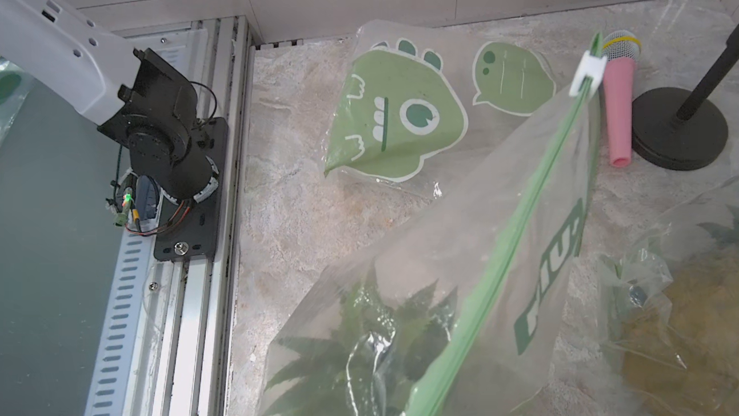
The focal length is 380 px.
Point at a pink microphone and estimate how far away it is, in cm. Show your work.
Position in the image: (621, 43)
Opposite edges: (620, 167), (622, 31)
Span in pixels = √((622 - 620)² + (167 - 31)²) = 136 px
Real span ≈ 16.7 cm
Distance = focal length × real span / span in pixels = 380 × 16.7 / 136 = 46.7 cm
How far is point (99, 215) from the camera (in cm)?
50.0
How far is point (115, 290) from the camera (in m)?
0.45
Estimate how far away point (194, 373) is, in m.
0.41
